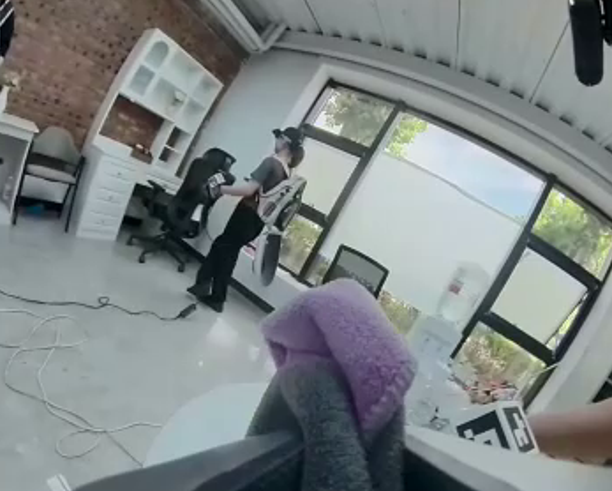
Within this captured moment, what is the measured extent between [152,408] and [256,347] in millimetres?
994

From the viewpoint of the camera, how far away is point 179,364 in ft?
4.431

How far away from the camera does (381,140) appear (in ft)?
8.827

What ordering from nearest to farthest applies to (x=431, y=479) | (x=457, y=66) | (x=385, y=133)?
(x=431, y=479), (x=457, y=66), (x=385, y=133)

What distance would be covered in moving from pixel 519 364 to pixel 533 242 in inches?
47.32

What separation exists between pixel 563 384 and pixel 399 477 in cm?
269.2

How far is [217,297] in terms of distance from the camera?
2148 millimetres

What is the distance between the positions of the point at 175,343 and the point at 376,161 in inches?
97.20

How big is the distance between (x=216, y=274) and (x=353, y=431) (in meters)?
2.228

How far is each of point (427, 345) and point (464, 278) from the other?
58.6 centimetres

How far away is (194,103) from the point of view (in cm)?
279.5

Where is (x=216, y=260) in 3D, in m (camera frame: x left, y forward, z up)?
(0.741, 2.175, -0.111)

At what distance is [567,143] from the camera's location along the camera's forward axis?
5.344 feet

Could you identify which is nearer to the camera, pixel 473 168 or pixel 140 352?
pixel 140 352

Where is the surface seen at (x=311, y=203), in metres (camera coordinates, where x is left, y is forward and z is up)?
(-0.055, 3.005, 0.466)

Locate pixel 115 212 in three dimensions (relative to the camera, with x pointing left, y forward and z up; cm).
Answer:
(173.9, 225.6, 34.6)

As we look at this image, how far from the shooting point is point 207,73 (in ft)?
8.832

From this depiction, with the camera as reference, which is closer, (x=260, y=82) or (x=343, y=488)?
(x=343, y=488)

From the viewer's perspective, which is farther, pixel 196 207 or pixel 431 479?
pixel 196 207

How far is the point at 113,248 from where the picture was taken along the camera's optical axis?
2.220 m

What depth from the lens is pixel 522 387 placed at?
5.804 feet

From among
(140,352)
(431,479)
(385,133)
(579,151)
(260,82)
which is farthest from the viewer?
(260,82)

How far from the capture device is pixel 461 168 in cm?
238.8
